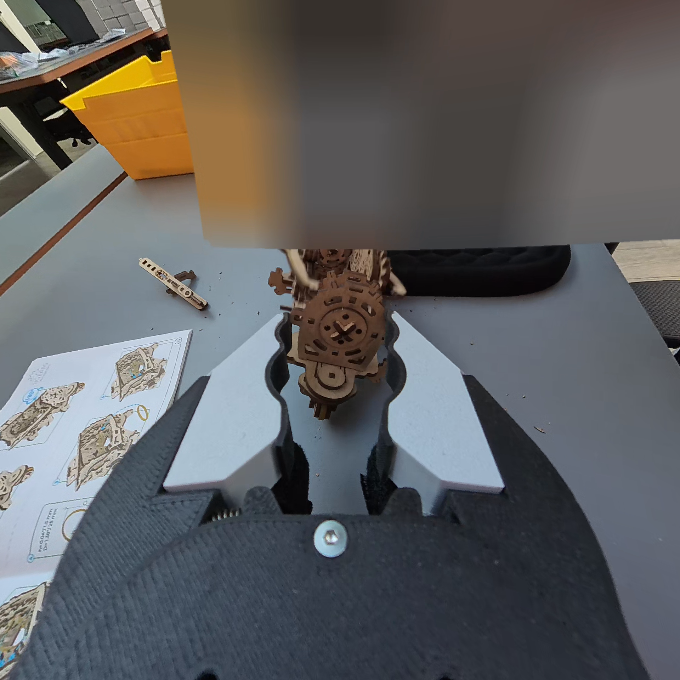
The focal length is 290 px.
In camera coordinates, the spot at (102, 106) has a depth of 35 cm.
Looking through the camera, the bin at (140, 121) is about 36 cm away.
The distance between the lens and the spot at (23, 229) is 40 cm.
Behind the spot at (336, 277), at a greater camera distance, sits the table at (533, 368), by 4 cm.
